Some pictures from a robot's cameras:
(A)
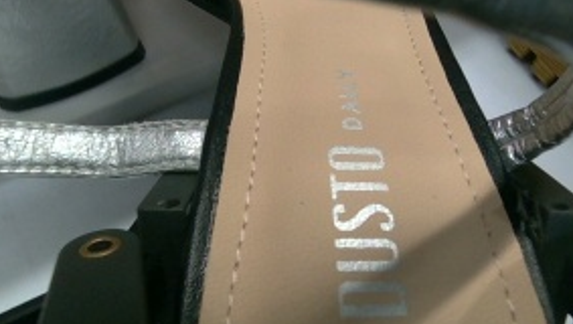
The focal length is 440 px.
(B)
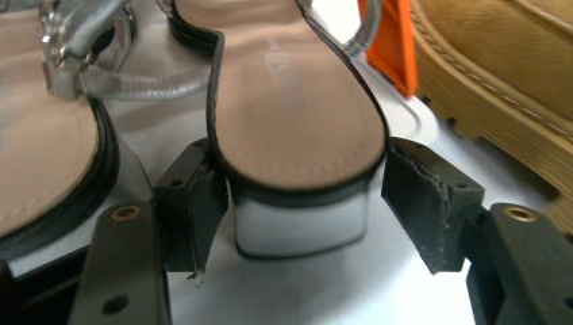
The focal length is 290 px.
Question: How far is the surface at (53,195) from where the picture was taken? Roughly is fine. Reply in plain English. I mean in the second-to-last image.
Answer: Around 15 centimetres.

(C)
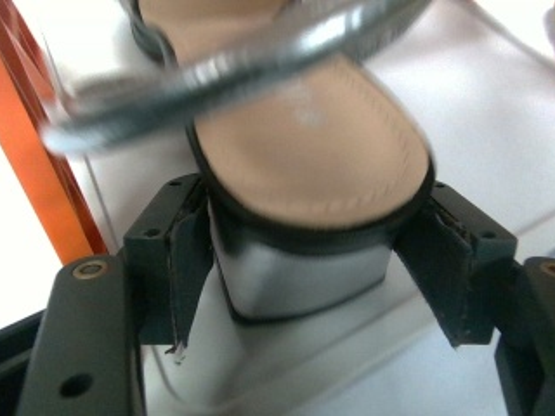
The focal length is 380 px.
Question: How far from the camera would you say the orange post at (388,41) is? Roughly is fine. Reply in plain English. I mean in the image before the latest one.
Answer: Looks like 16 centimetres.

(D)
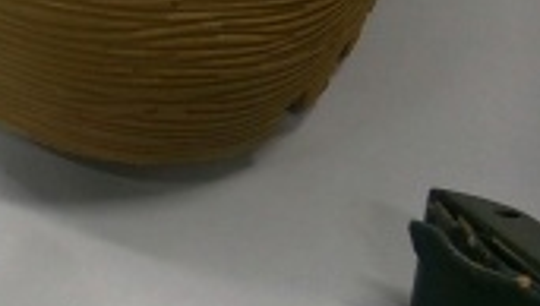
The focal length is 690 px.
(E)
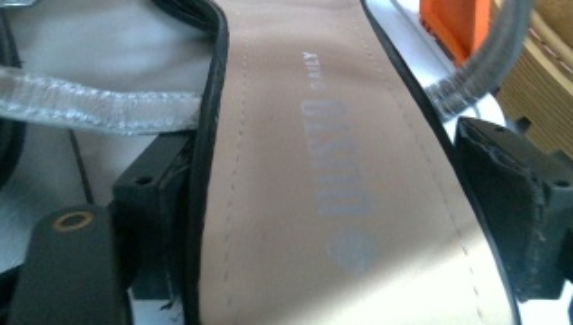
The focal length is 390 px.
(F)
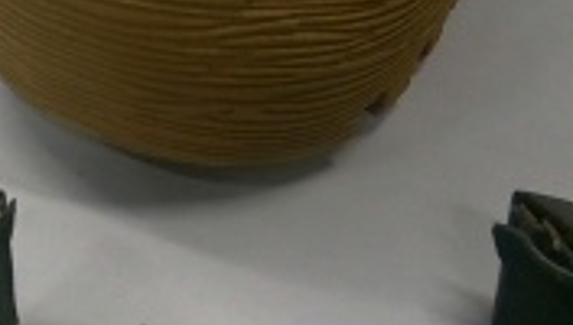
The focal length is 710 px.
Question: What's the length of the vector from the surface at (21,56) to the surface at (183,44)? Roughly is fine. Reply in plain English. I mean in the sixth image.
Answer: Close to 3 centimetres.

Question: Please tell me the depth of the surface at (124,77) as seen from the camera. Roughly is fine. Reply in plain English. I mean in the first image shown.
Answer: I'd say 16 centimetres.

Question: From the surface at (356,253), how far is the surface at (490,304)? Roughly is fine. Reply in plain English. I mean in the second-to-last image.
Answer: Close to 2 centimetres.

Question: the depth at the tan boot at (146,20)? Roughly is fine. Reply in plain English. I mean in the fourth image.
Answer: It's 9 centimetres away.

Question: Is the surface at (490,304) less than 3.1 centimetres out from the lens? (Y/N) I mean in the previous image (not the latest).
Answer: N

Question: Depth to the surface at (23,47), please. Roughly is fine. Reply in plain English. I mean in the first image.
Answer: It's roughly 14 centimetres from the lens.

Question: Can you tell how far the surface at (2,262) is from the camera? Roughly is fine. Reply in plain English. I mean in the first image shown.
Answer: It's 13 centimetres away.

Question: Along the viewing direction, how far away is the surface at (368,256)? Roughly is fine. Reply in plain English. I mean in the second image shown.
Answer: 12 centimetres from the camera.

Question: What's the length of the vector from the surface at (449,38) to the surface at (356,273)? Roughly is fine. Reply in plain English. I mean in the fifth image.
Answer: Just about 12 centimetres.

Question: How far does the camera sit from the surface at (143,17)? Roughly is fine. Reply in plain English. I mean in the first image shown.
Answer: I'd estimate 18 centimetres.

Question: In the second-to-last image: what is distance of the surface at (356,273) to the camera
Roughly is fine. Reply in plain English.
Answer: Roughly 6 centimetres from the viewpoint.

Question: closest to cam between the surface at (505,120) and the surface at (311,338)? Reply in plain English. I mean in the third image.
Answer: I'd say the surface at (311,338).

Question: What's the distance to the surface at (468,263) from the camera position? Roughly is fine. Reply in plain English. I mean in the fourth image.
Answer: I'd estimate 8 centimetres.

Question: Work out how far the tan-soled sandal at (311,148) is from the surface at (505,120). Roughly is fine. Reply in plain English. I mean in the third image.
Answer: They're about 12 centimetres apart.

